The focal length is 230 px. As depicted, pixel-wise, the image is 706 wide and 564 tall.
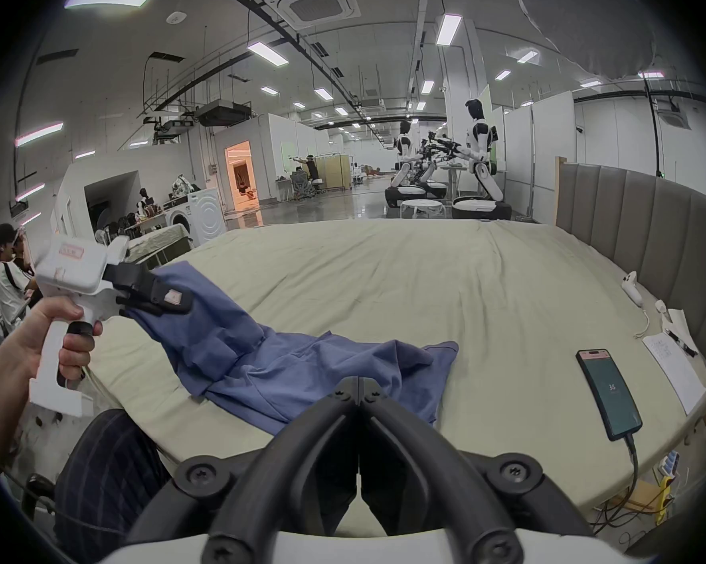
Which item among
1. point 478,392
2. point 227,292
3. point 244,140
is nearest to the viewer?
point 478,392

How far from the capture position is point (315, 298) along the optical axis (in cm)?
46.2

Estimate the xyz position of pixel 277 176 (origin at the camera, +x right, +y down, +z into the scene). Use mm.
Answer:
(-2469, -3461, 6712)

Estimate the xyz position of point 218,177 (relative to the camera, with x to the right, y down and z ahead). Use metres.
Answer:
(-4.826, -3.766, 6.715)

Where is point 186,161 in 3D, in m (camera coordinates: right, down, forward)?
(-5.588, -4.057, 5.558)

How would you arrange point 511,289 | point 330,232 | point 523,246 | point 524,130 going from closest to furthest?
point 511,289 < point 523,246 < point 330,232 < point 524,130

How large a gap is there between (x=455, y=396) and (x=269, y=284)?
474mm

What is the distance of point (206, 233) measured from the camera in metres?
2.460

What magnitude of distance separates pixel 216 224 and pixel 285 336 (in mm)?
3016

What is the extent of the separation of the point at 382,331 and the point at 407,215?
1460 mm

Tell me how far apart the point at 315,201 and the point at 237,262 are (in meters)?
5.885

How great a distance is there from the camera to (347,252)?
27.55 inches

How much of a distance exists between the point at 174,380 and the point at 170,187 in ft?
26.036

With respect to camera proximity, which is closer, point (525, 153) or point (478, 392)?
point (478, 392)

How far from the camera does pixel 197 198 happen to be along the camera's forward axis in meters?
2.257

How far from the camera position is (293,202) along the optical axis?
6557mm

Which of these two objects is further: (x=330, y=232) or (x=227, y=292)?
(x=330, y=232)

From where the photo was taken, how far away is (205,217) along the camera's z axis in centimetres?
242.5

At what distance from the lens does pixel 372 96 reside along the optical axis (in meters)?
6.613

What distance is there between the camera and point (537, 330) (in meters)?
0.296

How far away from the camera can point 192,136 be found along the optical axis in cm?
531.9

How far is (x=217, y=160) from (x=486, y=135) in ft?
27.259
